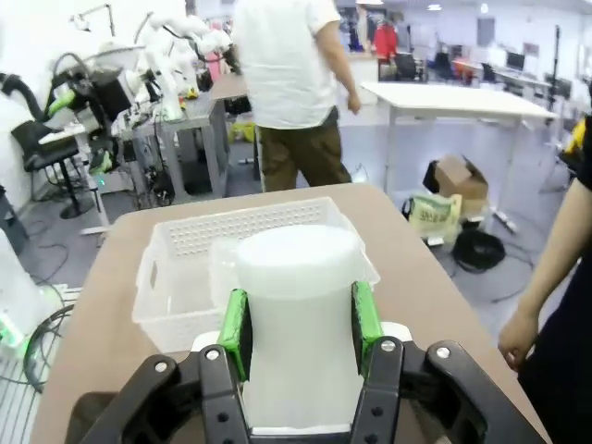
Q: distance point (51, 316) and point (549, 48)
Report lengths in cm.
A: Around 760.8 centimeters.
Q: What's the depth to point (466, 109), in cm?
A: Roughly 144.6 centimeters.
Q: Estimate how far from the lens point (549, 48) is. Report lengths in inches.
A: It's about 173.7 inches away.
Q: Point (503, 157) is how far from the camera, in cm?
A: It's roughly 314.6 centimeters from the lens.
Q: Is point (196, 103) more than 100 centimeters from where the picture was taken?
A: Yes
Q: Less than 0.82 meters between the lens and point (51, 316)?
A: Yes
